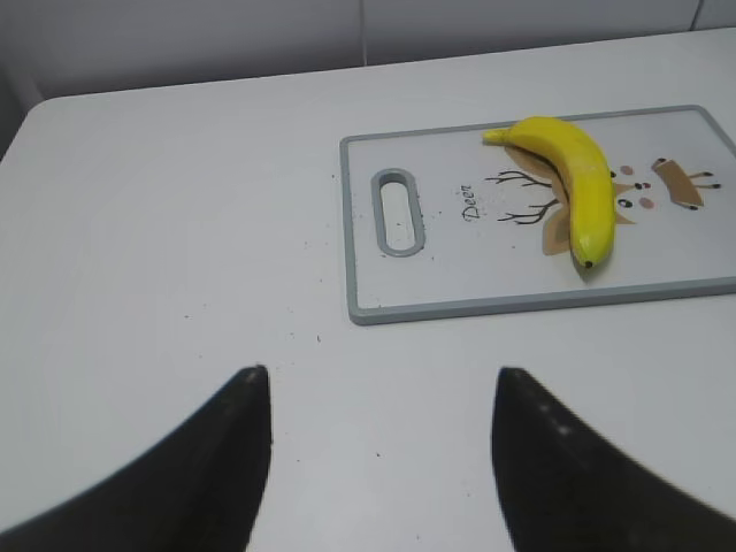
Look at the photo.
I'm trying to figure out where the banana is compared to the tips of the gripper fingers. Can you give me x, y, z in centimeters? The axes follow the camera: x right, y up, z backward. (16.0, 13.9, -37.9)
